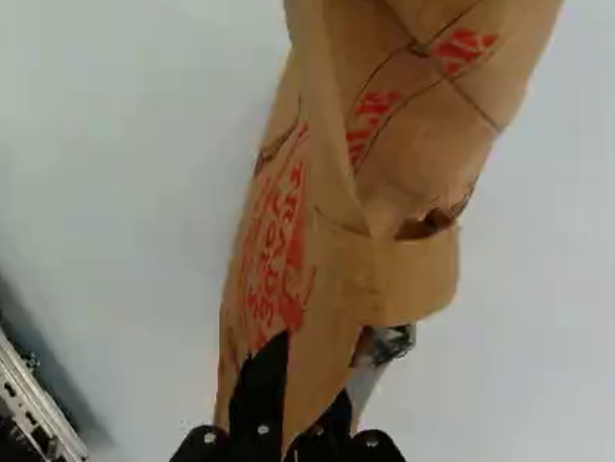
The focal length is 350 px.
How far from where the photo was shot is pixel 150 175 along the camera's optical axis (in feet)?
1.489

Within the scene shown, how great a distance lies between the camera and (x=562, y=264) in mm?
449

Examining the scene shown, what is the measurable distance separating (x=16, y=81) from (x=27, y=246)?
0.678ft

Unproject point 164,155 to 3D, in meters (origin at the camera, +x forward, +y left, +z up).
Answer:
(0.448, 0.178, 0.091)

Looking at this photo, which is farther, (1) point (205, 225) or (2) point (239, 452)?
(1) point (205, 225)

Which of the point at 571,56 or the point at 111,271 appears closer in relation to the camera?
the point at 571,56

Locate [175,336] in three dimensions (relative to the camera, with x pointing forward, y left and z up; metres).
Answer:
(0.495, 0.197, -0.155)

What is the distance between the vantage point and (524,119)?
0.421 m

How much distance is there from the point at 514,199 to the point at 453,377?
0.251 metres

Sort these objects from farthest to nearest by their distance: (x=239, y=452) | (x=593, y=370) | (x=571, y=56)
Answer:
(x=593, y=370), (x=571, y=56), (x=239, y=452)

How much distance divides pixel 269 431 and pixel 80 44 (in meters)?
0.488

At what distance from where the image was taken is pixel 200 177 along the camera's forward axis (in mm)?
452

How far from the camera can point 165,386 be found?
20.20 inches

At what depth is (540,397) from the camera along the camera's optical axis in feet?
1.597

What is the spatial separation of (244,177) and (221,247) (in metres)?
0.097

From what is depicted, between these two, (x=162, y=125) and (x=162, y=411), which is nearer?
(x=162, y=125)

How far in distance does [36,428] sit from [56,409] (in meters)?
0.034

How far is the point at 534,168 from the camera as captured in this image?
430 millimetres

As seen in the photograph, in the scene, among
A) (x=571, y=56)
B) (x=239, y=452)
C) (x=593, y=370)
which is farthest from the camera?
(x=593, y=370)

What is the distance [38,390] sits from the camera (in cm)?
44.7

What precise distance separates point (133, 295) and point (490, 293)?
1.601 ft

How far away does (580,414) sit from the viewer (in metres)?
0.488

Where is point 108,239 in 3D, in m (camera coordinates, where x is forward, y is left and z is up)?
(0.471, 0.272, -0.011)
